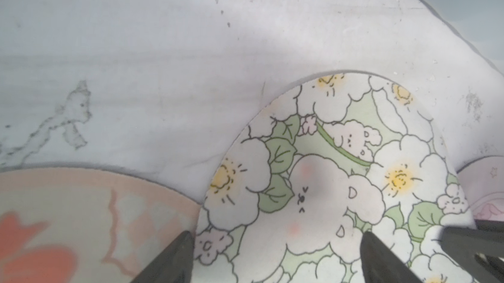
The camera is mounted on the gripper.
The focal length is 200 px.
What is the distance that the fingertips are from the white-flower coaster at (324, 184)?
About 1.4 inches.

